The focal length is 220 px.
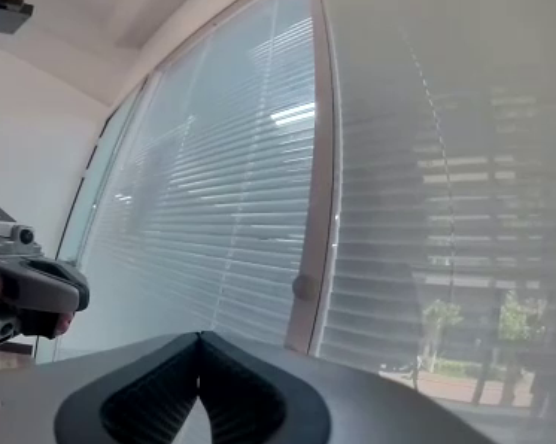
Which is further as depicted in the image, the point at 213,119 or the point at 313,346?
the point at 213,119

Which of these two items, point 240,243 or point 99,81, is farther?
point 99,81

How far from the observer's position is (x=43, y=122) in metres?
1.039

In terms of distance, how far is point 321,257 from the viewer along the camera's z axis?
0.982ft

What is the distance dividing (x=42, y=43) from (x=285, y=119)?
2462 millimetres

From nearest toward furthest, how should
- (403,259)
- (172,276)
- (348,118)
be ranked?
(403,259), (348,118), (172,276)

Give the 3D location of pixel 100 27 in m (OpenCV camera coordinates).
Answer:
(-1.555, -2.001, 1.322)

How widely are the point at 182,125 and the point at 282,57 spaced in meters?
0.382

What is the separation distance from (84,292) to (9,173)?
6.166ft

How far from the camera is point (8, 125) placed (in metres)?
0.795

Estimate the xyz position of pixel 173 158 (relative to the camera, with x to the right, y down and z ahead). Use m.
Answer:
(-0.316, -0.204, 0.633)

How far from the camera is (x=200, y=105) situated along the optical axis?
64.9 centimetres

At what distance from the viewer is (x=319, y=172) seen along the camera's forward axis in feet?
1.125

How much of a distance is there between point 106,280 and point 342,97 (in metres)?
0.865

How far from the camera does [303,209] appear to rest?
354 mm

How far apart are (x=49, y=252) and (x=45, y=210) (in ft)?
1.088

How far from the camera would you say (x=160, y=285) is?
0.484 metres

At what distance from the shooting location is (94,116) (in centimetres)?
140.5

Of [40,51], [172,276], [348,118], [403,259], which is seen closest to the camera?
[403,259]

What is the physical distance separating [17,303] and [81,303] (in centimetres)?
5.6

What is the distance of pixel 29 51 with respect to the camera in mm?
838

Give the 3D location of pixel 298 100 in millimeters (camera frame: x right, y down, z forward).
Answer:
(51, -237, 429)

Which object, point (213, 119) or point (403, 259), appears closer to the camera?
point (403, 259)
